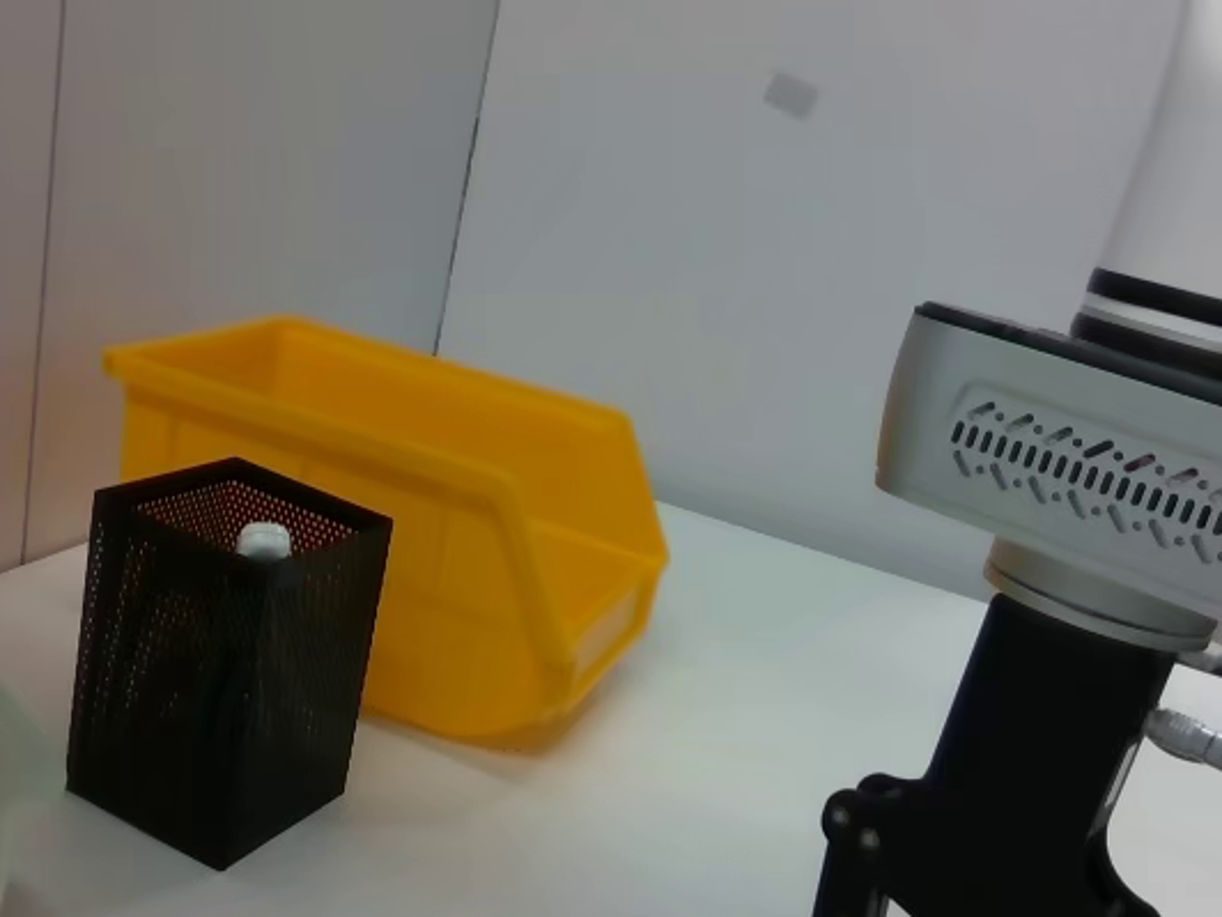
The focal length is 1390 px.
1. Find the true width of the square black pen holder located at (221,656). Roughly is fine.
approx. 0.10 m
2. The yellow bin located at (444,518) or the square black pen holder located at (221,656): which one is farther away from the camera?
the yellow bin
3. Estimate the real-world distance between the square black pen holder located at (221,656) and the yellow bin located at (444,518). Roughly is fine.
approx. 0.12 m
